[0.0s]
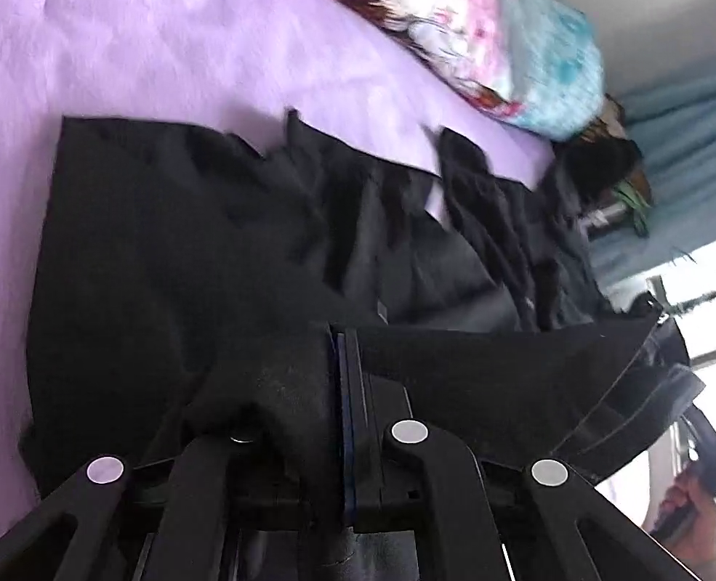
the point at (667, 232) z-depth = 119.8 cm.
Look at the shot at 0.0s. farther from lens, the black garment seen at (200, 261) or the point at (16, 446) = The black garment seen at (200, 261).
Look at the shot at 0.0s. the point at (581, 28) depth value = 89.3 cm.
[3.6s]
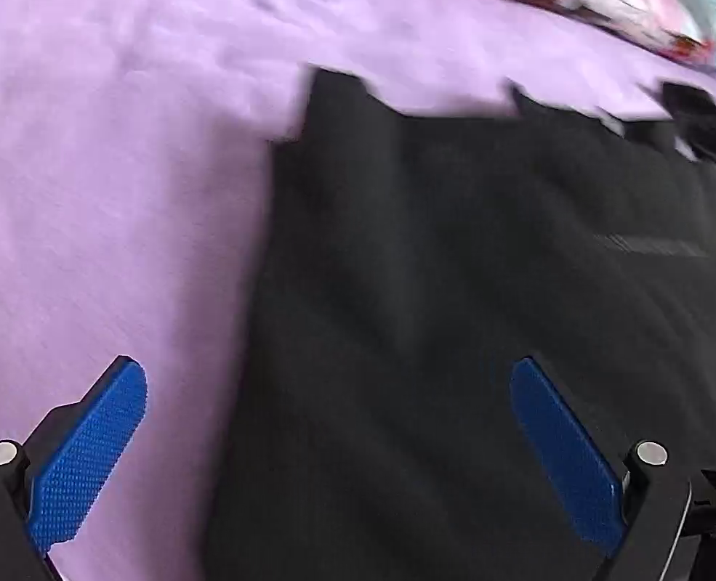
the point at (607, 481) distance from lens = 6.8 cm.
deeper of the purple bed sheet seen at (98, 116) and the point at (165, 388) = The purple bed sheet seen at (98, 116).
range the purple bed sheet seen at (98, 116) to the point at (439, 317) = 29.6 cm.
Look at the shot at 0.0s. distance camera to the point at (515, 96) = 88.0 cm.
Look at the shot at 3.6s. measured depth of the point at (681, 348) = 21.1 cm.
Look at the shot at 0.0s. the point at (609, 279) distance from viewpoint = 133.8 cm.
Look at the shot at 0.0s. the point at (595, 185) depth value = 104.7 cm.
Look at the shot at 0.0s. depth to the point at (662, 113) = 127.2 cm.
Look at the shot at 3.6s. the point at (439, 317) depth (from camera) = 21.1 cm.
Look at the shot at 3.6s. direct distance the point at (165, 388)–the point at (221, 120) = 21.2 cm.
